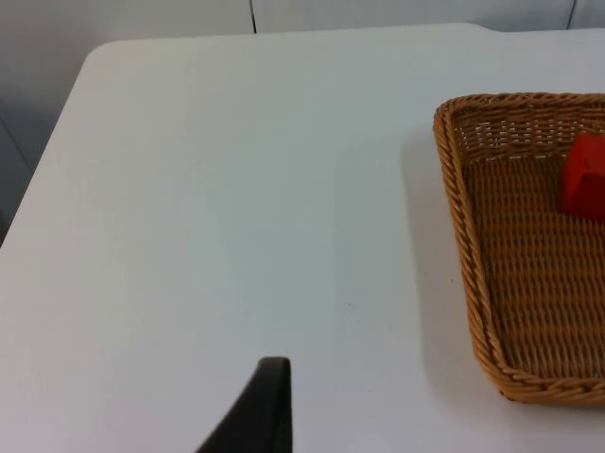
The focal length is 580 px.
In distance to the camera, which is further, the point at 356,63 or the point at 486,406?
the point at 356,63

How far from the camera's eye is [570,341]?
430 mm

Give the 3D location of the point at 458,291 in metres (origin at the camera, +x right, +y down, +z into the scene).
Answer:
(0.124, 0.044, 0.473)

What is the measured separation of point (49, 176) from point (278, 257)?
0.254 metres

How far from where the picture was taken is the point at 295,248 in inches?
20.05

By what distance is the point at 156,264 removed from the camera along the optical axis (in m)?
0.503

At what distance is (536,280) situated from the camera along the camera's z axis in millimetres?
465

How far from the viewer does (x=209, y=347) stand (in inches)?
17.64

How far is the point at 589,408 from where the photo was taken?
0.409 metres

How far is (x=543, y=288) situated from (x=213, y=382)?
26.6 centimetres

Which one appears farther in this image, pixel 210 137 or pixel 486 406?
pixel 210 137

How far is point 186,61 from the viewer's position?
0.704 meters

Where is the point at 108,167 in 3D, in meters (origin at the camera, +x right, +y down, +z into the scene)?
(-0.199, -0.070, 0.586)

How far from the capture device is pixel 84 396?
16.73 inches

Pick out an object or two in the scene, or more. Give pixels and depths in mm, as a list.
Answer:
- basket [463,226]: 438 mm

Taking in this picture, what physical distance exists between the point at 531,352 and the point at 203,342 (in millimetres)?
245

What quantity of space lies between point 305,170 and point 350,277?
0.454 feet

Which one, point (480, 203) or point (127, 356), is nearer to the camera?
point (127, 356)
